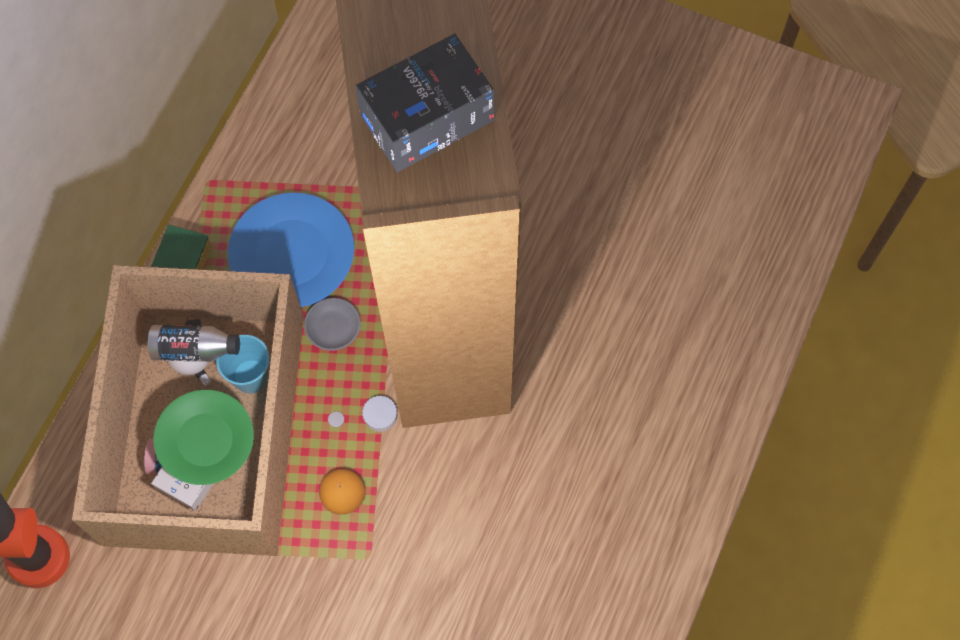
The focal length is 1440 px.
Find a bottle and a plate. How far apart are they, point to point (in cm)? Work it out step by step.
Bottle: at (190, 343), depth ≈ 210.9 cm
Plate: at (203, 437), depth ≈ 209.6 cm
Offset across the image ≈ 13.8 cm
Depth offset = 210.9 - 209.6 = 1.3 cm
Straight-line distance = √(offset across the image² + depth offset²) = √(13.8² + 1.3²) = 13.9 cm
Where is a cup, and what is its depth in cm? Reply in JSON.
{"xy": [246, 365], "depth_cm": 222.8}
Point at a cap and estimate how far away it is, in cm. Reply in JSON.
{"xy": [380, 413], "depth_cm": 218.7}
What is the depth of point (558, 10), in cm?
246.1
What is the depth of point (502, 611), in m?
2.097
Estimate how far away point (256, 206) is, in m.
2.317
